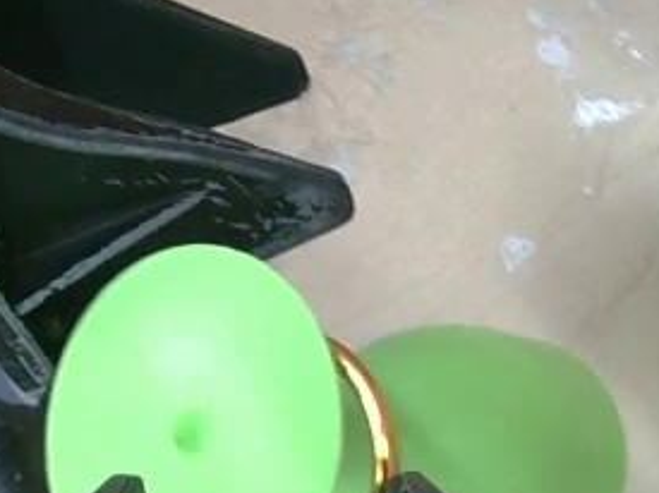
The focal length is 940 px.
Prompt: depth of the gold curl
Give it in millimetres.
Response: 162

Prompt: The spot at pixel (267, 211) is how far from the spot at pixel (576, 168)? Give it in millimetres.
Response: 256

Prompt: Distance of the spot at pixel (549, 329) from the lens? Give it in millimetres.
Response: 435

